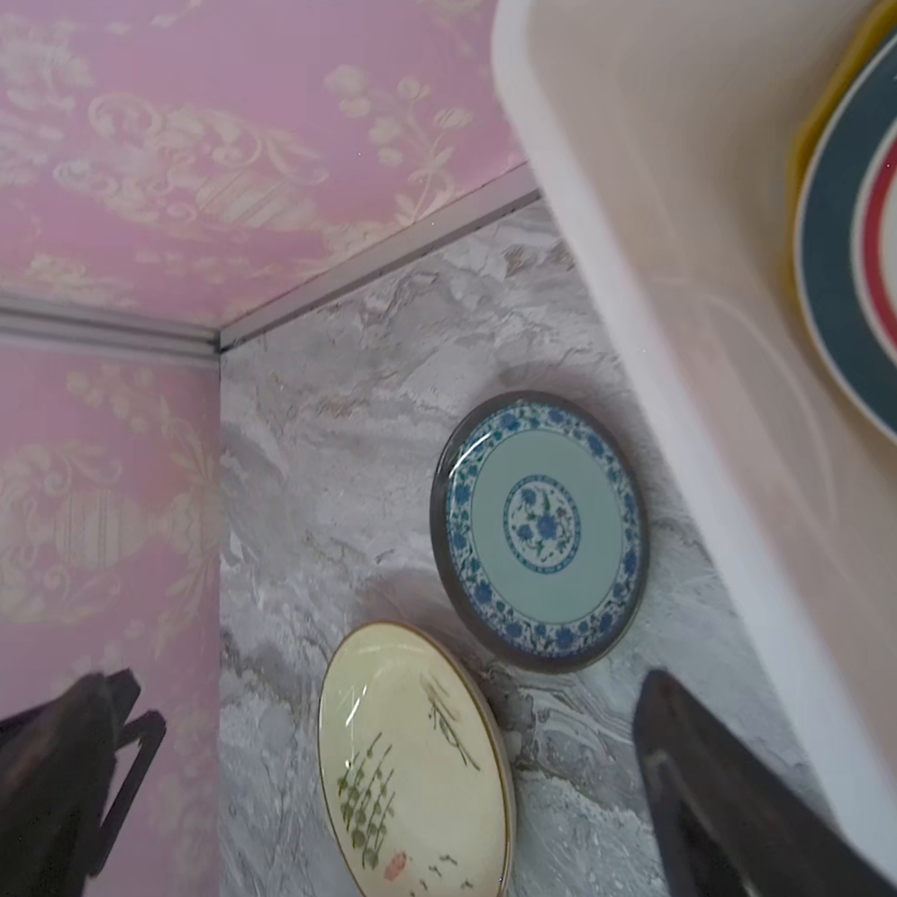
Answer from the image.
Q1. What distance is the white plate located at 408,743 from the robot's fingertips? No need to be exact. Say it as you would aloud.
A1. Forty centimetres.

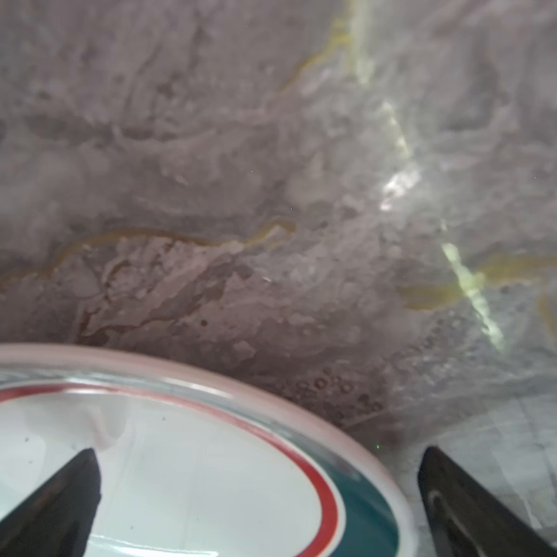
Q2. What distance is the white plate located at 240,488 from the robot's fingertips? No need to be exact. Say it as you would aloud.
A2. Two centimetres.

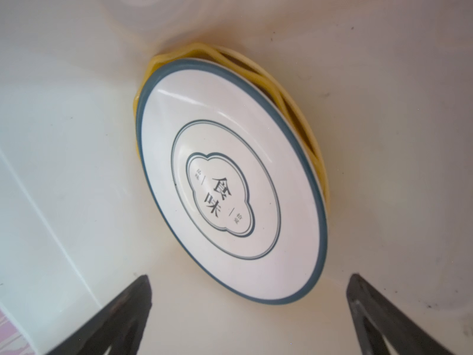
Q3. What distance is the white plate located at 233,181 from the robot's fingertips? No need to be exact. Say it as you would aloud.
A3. Seven centimetres.

